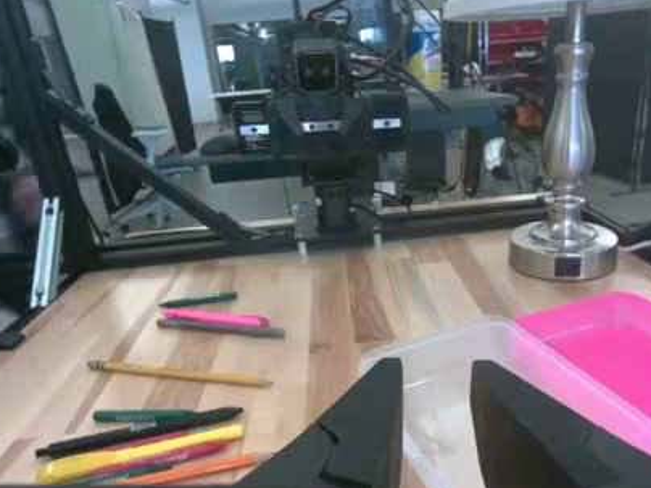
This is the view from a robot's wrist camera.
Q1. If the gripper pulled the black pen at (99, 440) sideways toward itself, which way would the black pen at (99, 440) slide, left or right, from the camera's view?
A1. right

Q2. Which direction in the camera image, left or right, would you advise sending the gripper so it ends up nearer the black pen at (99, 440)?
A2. left

